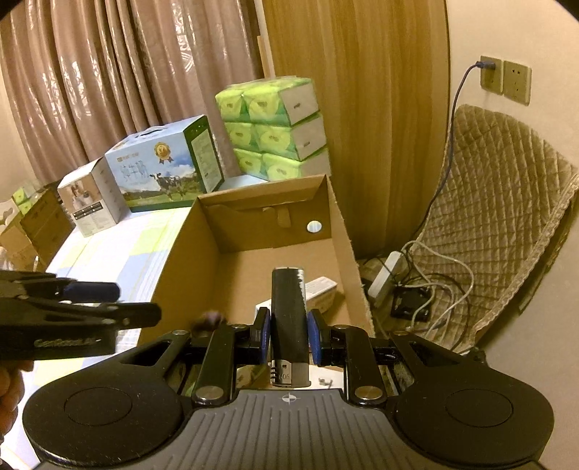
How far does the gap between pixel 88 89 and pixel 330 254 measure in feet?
5.701

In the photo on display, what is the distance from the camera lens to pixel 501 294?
46.5 cm

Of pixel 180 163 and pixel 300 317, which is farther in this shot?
pixel 180 163

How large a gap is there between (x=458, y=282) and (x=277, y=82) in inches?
27.29

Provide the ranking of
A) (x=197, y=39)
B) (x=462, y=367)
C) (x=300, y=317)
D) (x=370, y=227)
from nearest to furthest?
(x=462, y=367) < (x=300, y=317) < (x=370, y=227) < (x=197, y=39)

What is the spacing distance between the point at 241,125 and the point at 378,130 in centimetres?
37.9

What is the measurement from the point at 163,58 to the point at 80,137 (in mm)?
750

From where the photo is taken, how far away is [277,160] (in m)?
0.610

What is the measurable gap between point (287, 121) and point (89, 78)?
1518mm

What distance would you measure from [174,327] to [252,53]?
1409 millimetres

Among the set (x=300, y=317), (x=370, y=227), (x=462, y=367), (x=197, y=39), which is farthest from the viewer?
(x=197, y=39)

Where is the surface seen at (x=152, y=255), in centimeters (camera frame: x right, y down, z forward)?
(-29.7, 1.1, 54.7)

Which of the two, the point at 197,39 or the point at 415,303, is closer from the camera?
the point at 415,303

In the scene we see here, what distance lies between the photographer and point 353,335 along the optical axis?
9.1cm

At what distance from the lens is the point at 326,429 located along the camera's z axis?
46mm

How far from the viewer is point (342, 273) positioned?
0.395 m

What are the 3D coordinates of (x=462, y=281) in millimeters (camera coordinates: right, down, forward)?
(485, 86, 642)

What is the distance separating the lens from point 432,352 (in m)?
0.073

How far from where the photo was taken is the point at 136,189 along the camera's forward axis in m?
0.653

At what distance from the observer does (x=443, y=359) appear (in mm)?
68

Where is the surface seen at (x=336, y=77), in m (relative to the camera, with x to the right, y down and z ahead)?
(0.123, -0.441, 0.584)

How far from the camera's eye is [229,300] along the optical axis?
421mm

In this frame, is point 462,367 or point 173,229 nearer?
point 462,367
